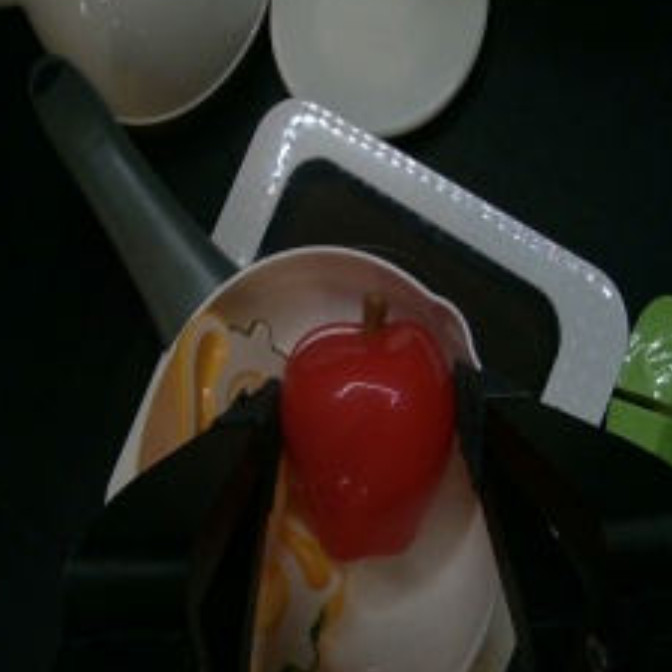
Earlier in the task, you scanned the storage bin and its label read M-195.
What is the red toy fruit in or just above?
A pale pan-like dish

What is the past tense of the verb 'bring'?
The past tense of 'bring' is 'brought'.

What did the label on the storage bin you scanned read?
The storage bin's label read M-195.

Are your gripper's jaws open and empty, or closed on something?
Closed on something

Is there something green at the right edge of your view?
Yes, something green is visible at the right edge.

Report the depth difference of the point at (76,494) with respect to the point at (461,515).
The point at (76,494) is farther by 8.2 cm.

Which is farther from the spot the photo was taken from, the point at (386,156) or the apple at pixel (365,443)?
It would be the point at (386,156).

